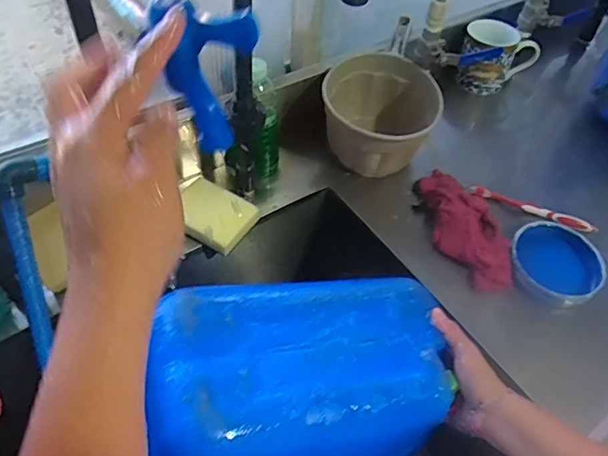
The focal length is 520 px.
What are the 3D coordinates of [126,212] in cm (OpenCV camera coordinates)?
(-8.1, -0.7, 24.0)

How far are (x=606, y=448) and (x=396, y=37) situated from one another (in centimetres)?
61.8

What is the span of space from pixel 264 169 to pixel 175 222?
1.687ft

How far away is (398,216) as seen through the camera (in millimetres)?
729

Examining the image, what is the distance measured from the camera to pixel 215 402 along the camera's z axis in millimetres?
421

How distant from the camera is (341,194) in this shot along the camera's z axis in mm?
744

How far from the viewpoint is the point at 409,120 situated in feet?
2.72

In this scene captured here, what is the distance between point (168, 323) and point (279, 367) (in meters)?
0.10

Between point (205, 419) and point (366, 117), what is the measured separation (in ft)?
1.87

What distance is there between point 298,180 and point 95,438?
1.914ft

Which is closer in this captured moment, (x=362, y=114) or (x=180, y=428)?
(x=180, y=428)

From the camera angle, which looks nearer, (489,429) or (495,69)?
(489,429)

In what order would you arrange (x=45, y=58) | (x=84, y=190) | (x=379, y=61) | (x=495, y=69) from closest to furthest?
(x=84, y=190) → (x=45, y=58) → (x=379, y=61) → (x=495, y=69)

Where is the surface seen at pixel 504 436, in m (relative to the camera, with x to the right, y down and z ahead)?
(0.195, 0.203, 0.493)

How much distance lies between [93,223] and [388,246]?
50.2 cm

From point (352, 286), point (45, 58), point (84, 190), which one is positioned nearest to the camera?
point (84, 190)

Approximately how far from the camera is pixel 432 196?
0.72m

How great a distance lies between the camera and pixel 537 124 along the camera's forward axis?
112.8 cm

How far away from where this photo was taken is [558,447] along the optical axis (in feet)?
1.51

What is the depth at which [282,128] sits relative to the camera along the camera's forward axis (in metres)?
0.86

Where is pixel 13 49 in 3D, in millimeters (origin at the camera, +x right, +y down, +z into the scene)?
(-353, -217, 649)

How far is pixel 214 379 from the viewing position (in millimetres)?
431

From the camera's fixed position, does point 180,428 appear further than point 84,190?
Yes
